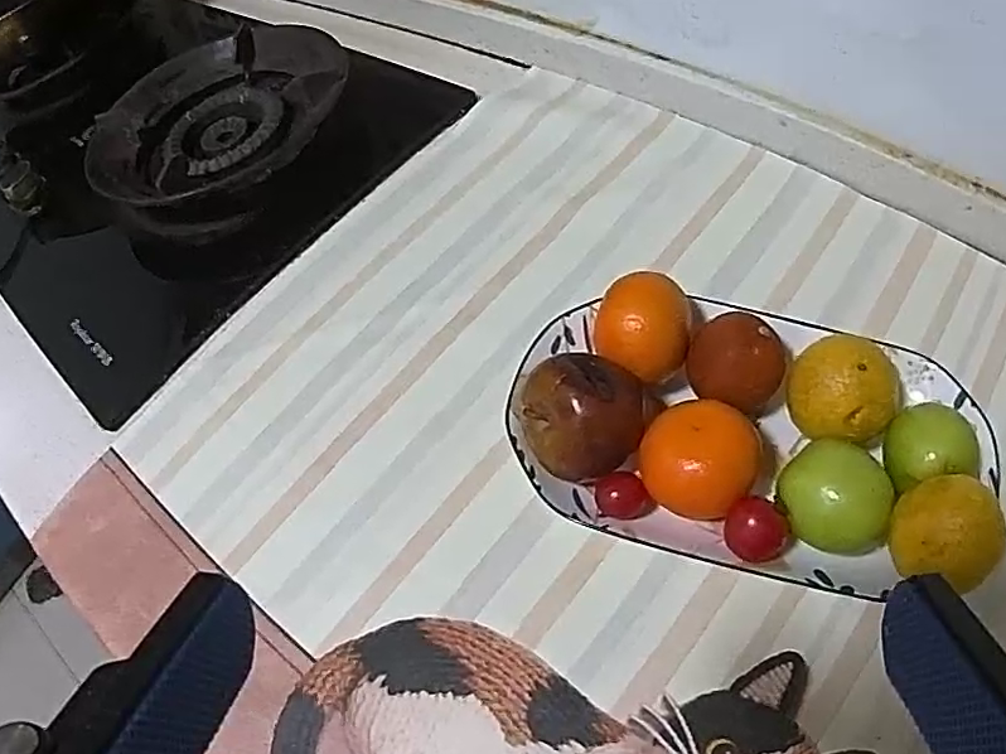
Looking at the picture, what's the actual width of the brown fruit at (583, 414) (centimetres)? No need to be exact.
I'd estimate 7 cm.

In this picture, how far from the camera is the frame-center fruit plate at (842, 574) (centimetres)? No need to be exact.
About 36 cm.

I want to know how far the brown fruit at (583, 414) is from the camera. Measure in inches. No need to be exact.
It's roughly 15 in from the lens.

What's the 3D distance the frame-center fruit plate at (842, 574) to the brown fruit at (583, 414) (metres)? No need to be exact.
Looks like 0.16 m.

